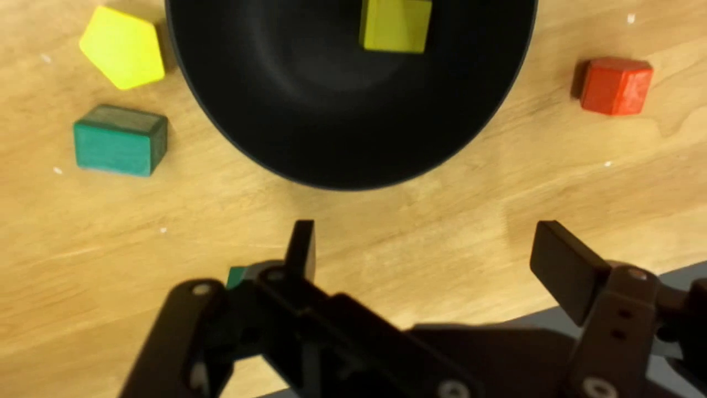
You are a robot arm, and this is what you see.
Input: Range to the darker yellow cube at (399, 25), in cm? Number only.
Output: 22.4
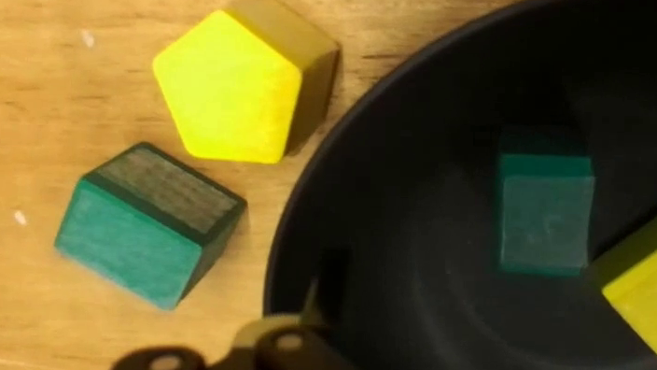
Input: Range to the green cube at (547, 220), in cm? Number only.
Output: 16.8
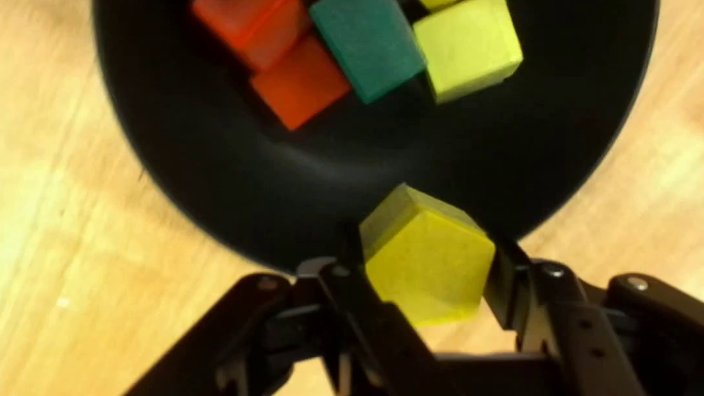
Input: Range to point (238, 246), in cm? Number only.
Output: 17.5
